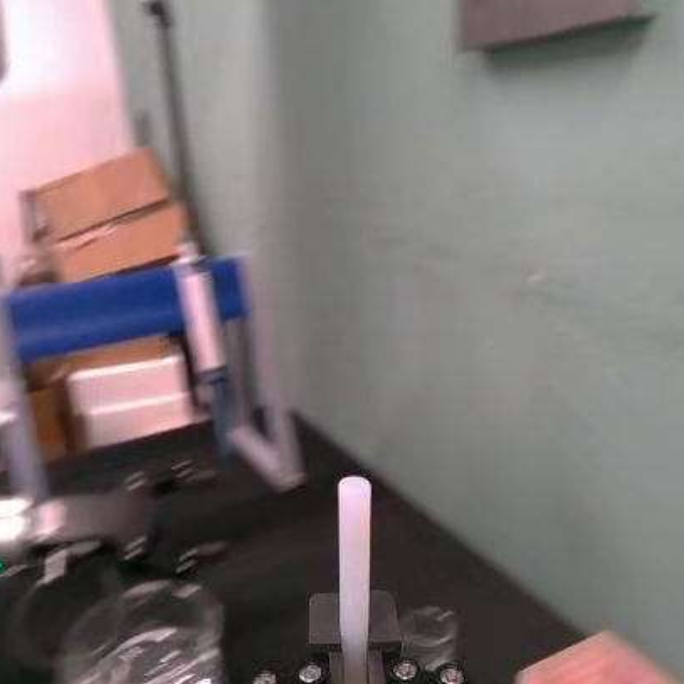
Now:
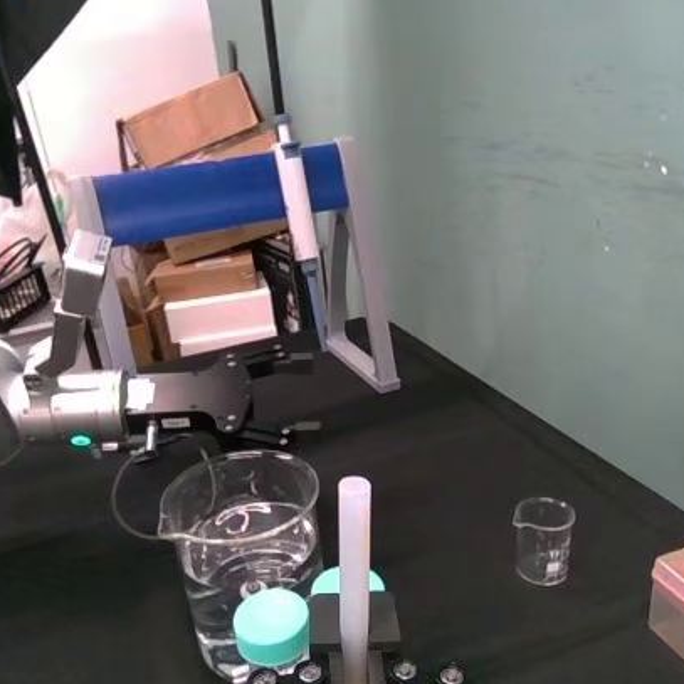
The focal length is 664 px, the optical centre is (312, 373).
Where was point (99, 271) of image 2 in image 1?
[10, 417]
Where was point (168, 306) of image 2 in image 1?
[76, 376]
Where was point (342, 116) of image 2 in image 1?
[248, 197]
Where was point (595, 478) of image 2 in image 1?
[477, 577]
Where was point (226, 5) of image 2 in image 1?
[136, 78]
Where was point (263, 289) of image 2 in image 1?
[171, 358]
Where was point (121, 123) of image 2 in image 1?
[29, 193]
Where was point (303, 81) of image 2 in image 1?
[212, 159]
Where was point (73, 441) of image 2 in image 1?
out of view
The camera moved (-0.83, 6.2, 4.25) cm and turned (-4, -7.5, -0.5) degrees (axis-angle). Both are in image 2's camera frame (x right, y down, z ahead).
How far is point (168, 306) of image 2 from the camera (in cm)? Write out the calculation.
Match in image 1: (76, 376)
Lens distortion: small
Corrected for the turn = (76, 376) rotated by (4, 7.5, 0.5) degrees = (170, 329)
Shift in y = 329 - 306 = 23 px
Pixels from centre = 329 - 373 = -44 px
Depth = (focal length * move down - pixels from centre * move ahead) / shift = (664 * 6.2 - (-44) * 4.25) / 23 = (4116.8 - (-187)) / 23 = 4303.8 / 23 = 187.1 cm
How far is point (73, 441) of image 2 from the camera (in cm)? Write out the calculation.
Match in image 1: out of view, so can't triangulate
Estimated depth: about 50.4 cm
